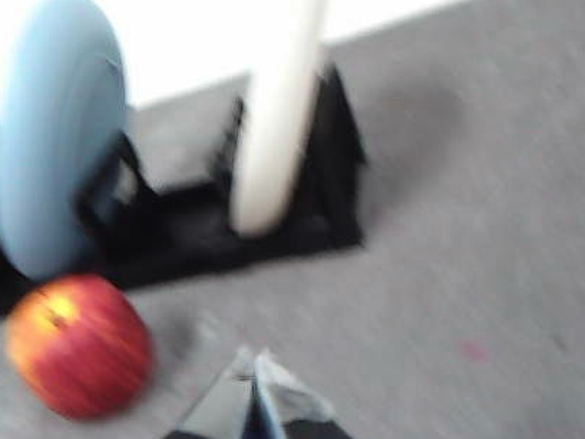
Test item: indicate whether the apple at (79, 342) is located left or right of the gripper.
left
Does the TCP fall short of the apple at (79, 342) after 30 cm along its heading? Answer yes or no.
no
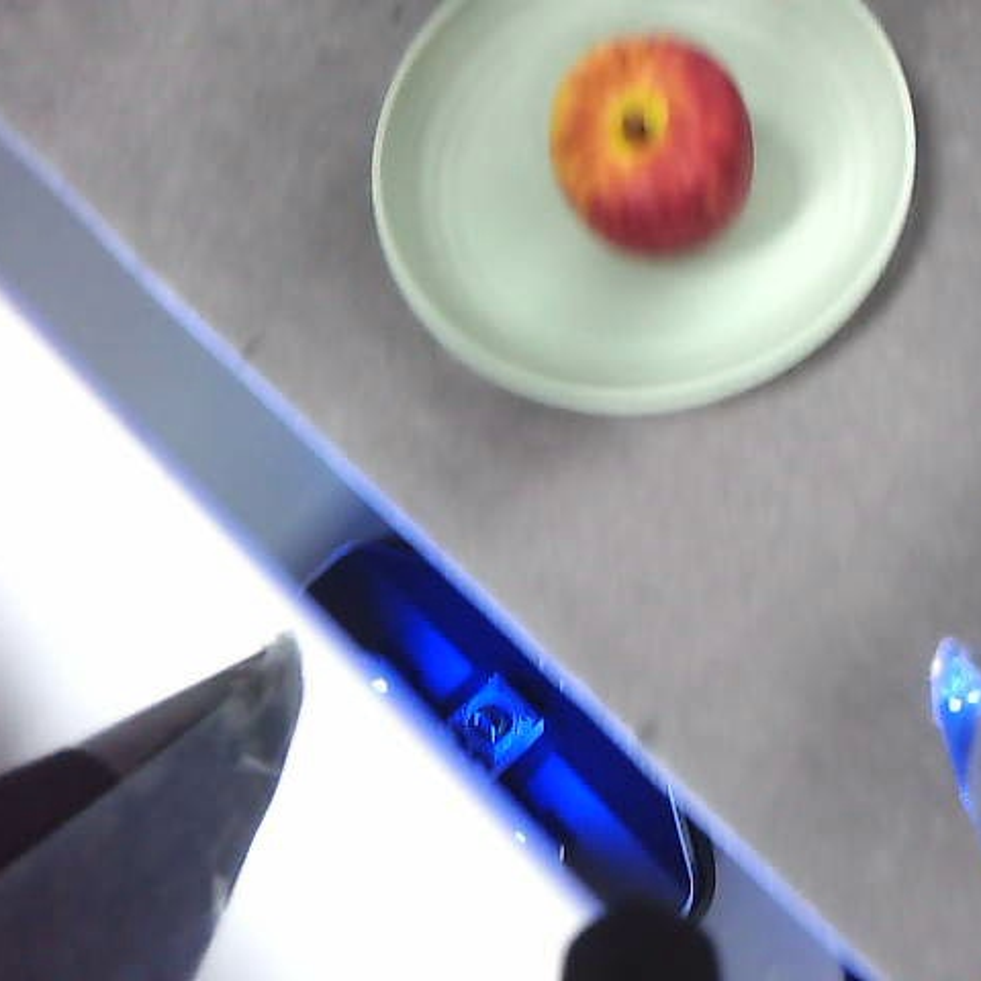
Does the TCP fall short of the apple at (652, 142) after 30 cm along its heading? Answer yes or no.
no
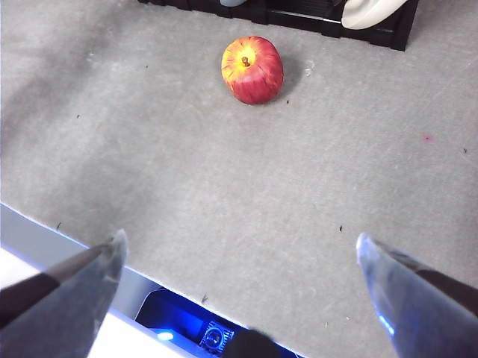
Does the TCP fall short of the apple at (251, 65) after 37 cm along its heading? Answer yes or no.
no
